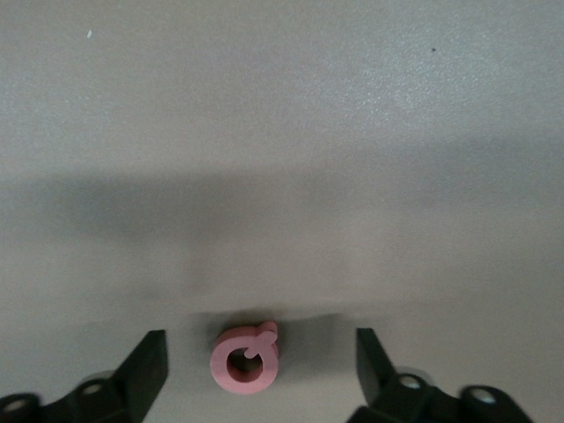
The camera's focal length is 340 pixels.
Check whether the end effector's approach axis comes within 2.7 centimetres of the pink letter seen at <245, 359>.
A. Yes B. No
A
